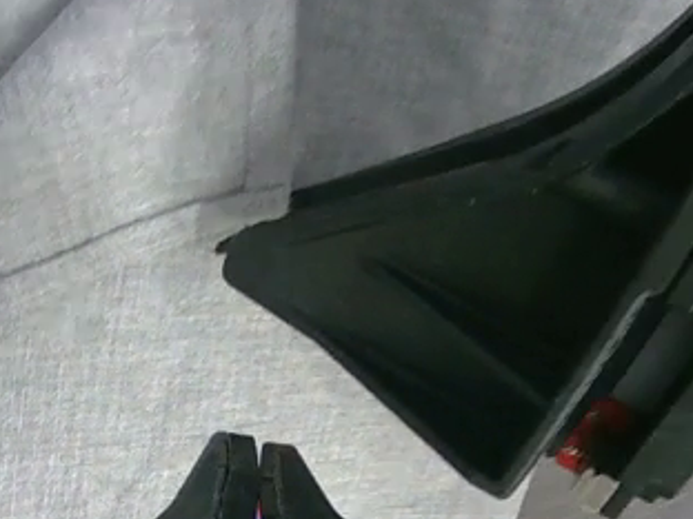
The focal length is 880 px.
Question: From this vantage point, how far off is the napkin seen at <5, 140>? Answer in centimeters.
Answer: Estimated at 18.3 cm.

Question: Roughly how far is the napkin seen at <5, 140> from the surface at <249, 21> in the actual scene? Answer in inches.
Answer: They're about 2.5 in apart.

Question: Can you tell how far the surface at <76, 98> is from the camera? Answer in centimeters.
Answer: Looks like 19.0 cm.

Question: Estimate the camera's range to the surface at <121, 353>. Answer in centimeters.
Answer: I'd say 21.5 cm.

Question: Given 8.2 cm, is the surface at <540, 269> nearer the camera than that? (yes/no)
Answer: No

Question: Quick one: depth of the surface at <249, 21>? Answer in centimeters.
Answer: Looks like 20.7 cm.

